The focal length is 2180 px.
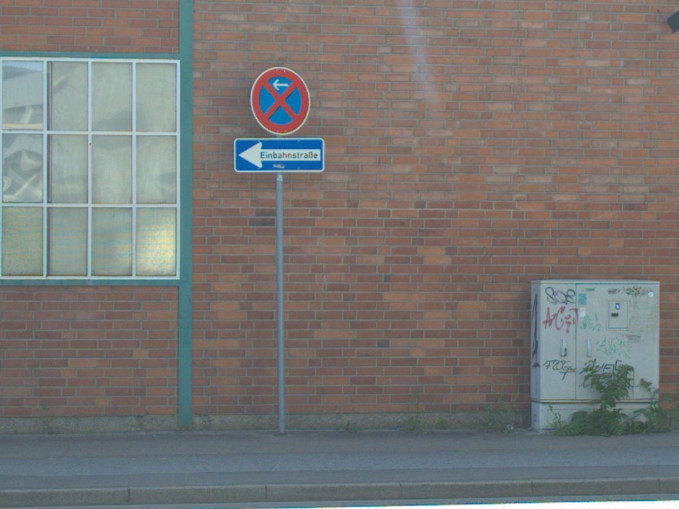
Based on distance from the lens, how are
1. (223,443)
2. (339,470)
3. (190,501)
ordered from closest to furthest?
(190,501)
(339,470)
(223,443)

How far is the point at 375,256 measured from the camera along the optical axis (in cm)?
1979

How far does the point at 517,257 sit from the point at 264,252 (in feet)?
7.64

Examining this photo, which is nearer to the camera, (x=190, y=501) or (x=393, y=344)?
(x=190, y=501)

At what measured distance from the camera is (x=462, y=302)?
19.9 m

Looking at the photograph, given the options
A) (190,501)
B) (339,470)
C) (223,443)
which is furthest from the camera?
(223,443)

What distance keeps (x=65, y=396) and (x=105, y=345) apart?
57 centimetres

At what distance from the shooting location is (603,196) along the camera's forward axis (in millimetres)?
20104

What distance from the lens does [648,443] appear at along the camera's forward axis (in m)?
19.0

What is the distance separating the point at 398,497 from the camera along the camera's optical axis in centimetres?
1606

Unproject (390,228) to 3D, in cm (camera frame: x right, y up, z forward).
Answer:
(46, 24, 1977)

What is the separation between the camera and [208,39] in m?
19.6

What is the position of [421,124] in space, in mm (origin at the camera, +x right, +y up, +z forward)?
(745, 1171, 19856)

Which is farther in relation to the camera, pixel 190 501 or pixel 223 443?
pixel 223 443

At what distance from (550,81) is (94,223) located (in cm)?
435

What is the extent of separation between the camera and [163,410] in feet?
64.1

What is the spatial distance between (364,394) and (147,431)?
199 centimetres

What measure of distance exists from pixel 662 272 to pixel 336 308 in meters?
3.08

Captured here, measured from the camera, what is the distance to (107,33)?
19474 mm

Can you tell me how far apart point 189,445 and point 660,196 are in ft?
16.4

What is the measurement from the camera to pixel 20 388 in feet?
63.6

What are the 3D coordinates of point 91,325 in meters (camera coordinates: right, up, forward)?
(-2.20, -0.62, 19.46)
